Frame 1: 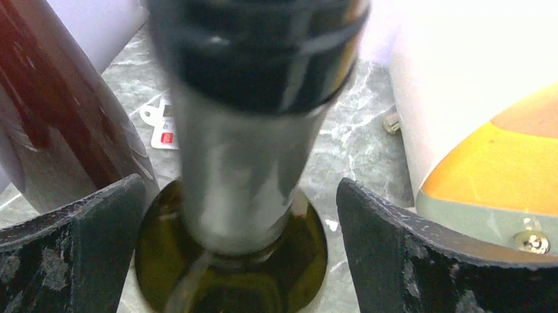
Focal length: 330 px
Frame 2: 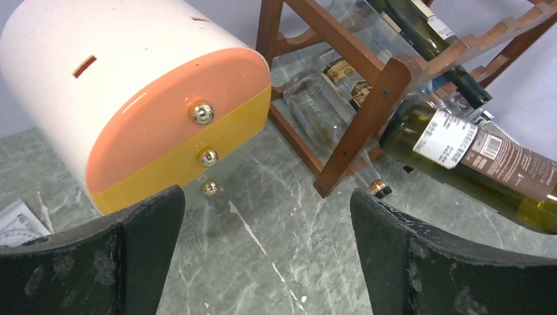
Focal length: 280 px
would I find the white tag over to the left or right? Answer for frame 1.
left
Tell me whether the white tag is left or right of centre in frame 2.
right
